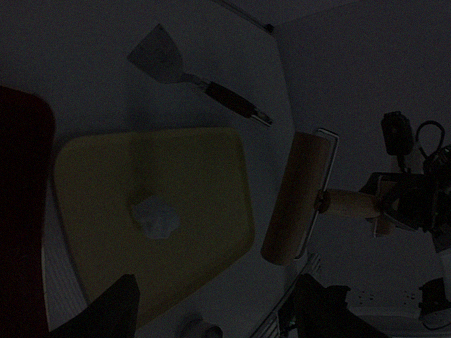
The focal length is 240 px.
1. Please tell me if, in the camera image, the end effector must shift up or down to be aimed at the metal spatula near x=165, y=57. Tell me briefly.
Up, in the image.
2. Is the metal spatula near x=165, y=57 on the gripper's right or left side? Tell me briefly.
left
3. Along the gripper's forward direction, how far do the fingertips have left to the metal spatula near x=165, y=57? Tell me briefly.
Roughly 282 millimeters ahead of the tips.
